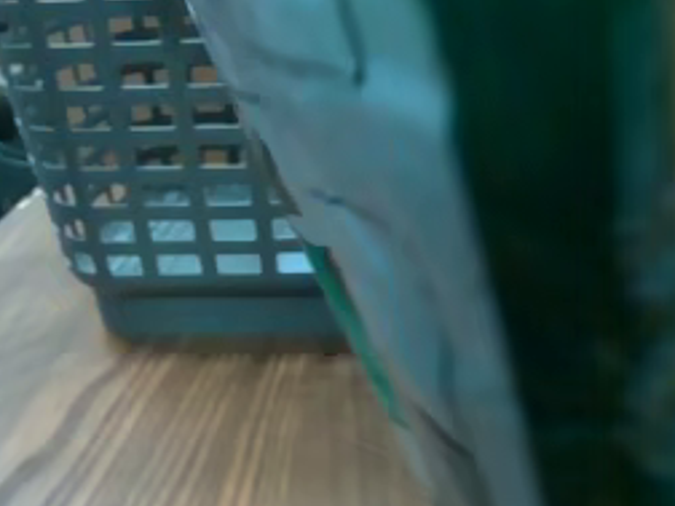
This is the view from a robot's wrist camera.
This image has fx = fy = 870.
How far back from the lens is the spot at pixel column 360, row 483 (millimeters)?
396 millimeters
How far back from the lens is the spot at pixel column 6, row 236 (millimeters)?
738 millimeters
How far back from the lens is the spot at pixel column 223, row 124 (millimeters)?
474 millimeters
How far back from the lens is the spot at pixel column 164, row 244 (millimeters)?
514 millimeters
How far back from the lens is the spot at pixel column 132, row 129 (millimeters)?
481 millimeters
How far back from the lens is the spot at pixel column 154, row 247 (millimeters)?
515 millimeters
